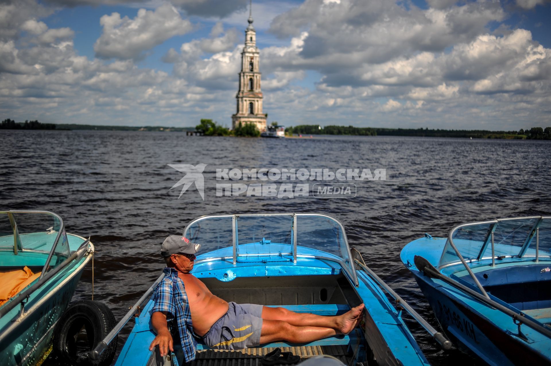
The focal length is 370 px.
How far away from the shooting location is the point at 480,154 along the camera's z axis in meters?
69.2

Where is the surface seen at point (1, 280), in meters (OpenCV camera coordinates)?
(-4.26, 1.52, 5.79)

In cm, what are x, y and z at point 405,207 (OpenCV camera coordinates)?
(686, 127, 1961)

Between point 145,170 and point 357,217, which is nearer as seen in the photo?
point 357,217

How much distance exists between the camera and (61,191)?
21.9m

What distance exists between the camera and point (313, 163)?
48625mm

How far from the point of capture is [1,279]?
580cm

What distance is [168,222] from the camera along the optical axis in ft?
51.5

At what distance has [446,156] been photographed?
2498 inches

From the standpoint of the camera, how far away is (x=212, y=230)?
6711 mm

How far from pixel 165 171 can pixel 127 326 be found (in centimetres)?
2803

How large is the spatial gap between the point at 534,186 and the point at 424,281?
2663 cm

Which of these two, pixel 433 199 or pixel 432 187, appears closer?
pixel 433 199

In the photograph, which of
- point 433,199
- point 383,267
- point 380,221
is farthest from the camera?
point 433,199

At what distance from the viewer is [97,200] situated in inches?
773

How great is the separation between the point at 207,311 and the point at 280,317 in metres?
0.96

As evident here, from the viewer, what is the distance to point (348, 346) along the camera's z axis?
4.79 metres

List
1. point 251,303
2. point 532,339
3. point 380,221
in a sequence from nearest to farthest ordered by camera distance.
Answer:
point 532,339 → point 251,303 → point 380,221

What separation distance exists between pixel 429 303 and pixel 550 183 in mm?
29614

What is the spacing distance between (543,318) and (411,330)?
249 centimetres

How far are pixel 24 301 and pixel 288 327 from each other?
382cm

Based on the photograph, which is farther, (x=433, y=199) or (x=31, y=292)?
(x=433, y=199)

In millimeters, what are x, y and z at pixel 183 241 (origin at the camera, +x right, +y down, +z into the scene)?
(-1158, 733, 4684)
